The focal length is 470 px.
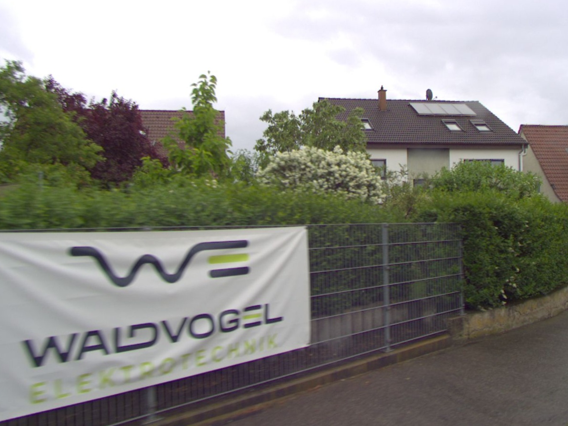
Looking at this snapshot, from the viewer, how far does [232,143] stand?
337 inches

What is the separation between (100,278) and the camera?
2.93m

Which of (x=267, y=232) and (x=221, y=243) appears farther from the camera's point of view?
(x=267, y=232)

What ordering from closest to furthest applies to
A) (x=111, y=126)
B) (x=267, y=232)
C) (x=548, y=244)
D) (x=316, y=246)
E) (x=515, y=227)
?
(x=267, y=232) < (x=316, y=246) < (x=515, y=227) < (x=548, y=244) < (x=111, y=126)

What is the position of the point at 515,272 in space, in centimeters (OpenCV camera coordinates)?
(303, 75, 609)

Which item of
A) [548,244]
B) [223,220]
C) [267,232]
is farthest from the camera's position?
[548,244]

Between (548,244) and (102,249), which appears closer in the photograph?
(102,249)

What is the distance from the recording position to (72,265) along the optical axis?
2827mm

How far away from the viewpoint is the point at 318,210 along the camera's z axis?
4984 mm

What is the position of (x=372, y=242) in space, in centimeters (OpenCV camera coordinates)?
(103, 32, 541)

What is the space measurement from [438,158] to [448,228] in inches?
1015

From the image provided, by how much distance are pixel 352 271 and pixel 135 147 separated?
11947 mm

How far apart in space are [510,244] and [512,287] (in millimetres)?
551

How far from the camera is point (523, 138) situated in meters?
31.0

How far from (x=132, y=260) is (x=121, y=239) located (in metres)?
0.15

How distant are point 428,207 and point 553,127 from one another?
116 feet

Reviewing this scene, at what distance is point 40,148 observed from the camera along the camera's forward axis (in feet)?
37.8

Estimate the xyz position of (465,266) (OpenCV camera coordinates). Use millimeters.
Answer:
(2218, 624, 5703)

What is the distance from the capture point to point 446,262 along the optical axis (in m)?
5.68

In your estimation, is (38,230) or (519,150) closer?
(38,230)

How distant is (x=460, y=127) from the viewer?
3198 centimetres

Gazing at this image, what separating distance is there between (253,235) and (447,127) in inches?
1211

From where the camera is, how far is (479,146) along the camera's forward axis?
30819mm
